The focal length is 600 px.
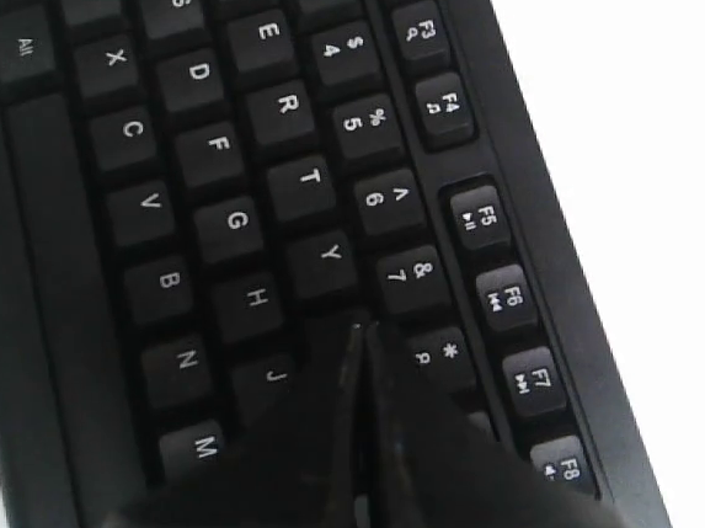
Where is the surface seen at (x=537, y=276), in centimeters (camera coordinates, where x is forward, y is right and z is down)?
(14.0, 4.2, 0.3)

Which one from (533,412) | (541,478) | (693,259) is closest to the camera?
(541,478)

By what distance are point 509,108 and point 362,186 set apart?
4.1 cm

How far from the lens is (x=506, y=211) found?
0.14 meters

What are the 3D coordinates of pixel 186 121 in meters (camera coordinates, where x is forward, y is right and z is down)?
(0.146, -0.040, -0.035)

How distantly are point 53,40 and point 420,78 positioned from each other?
0.300ft

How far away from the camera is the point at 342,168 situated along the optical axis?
14.4cm

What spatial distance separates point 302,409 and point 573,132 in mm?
114

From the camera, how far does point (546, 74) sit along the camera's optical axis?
16.2 cm

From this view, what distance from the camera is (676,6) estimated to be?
0.16 m

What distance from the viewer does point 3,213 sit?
0.490 feet

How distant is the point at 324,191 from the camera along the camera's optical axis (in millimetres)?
143

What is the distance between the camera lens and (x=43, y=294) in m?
0.14

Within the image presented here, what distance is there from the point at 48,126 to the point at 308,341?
0.270 ft

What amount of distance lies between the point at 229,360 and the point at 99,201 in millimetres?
50

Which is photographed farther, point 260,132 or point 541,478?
point 260,132

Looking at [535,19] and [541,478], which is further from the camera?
[535,19]

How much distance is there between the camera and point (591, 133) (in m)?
0.16

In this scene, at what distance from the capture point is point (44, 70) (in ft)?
0.49

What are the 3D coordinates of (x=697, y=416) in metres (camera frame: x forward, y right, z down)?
(0.153, 0.085, 0.038)

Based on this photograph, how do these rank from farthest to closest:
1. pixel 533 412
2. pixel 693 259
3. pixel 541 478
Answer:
pixel 693 259 → pixel 533 412 → pixel 541 478

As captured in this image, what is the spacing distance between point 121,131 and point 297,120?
0.04 metres
